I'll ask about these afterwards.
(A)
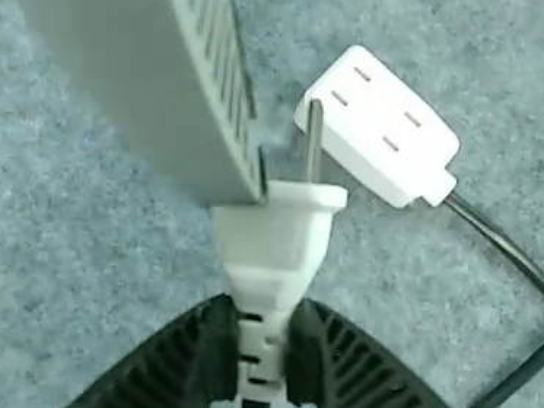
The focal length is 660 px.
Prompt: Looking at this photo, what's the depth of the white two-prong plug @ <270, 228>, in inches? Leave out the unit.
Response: 4.4

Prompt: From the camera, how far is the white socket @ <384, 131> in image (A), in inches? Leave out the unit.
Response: 8.0

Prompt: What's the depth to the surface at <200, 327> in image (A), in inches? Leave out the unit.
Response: 4.5

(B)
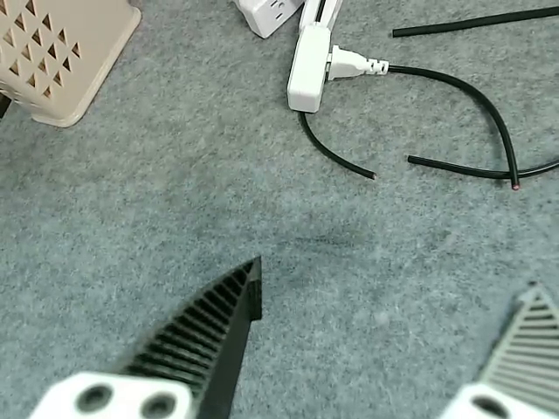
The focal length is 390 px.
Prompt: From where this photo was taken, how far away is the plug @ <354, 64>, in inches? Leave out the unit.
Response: 9.9

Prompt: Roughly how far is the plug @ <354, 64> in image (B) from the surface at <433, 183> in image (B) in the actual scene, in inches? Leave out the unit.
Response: 3.6

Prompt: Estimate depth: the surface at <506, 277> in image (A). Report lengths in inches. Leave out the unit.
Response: 8.5

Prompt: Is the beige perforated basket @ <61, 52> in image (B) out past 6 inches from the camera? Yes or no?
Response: yes

